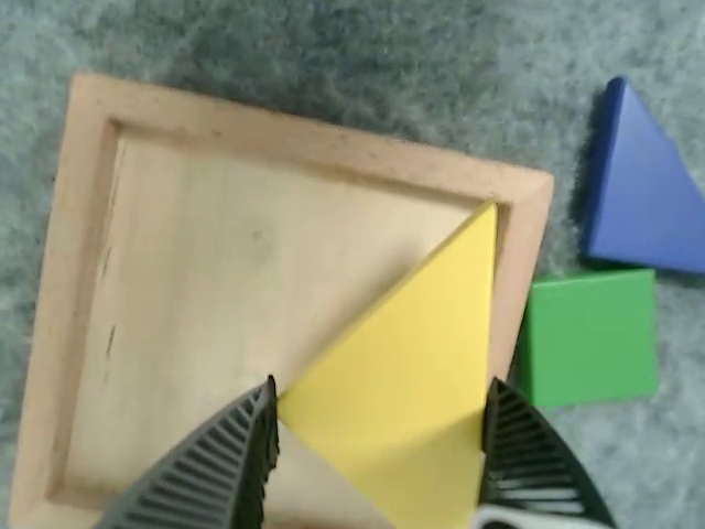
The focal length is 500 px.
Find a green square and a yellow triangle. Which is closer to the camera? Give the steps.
Green square: pixel (589, 336), depth ≈ 14.1 cm
Yellow triangle: pixel (430, 332), depth ≈ 10.3 cm
Compare the depths: 10.3 < 14.1
Closer to the camera: yellow triangle
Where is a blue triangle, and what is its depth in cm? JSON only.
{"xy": [644, 198], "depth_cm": 13.2}
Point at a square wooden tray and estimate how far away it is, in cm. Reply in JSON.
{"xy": [310, 137], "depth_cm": 12.5}
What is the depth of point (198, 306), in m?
0.14
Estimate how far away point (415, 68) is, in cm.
12.4
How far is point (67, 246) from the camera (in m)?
0.12
